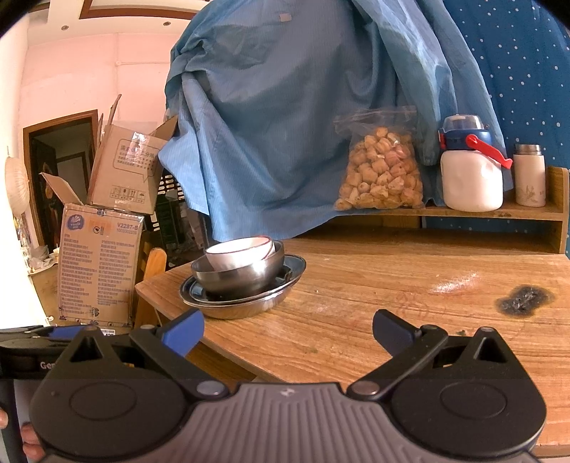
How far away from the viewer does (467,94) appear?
325 mm

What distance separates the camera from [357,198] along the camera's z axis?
1.448 feet

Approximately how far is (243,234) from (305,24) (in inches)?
20.25

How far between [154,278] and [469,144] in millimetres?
584

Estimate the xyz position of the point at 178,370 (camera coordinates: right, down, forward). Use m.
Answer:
(-0.028, 0.031, 0.058)

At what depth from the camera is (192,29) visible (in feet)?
1.477

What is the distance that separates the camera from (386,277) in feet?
1.094

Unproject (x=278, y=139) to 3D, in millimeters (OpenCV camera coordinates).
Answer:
(-22, -240, 559)

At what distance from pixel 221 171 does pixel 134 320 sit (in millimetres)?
418

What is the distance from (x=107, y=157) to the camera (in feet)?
1.527

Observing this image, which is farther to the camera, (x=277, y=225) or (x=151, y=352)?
(x=277, y=225)

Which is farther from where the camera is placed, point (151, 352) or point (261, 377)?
point (261, 377)

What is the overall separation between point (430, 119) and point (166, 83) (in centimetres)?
66.4

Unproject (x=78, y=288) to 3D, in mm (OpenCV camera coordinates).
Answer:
(-479, 96, 457)

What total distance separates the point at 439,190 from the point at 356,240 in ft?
0.632

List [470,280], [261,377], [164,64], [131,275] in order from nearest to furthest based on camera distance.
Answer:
[261,377] < [470,280] < [131,275] < [164,64]

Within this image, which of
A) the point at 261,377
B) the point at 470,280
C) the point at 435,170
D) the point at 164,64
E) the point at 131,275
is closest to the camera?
the point at 261,377

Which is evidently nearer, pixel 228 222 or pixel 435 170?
pixel 435 170

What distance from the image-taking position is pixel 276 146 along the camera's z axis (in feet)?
1.877

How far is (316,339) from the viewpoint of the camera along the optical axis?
0.234 metres

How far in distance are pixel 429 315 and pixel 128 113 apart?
132.31 inches

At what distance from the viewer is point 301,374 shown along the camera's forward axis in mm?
191

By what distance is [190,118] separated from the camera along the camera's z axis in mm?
553
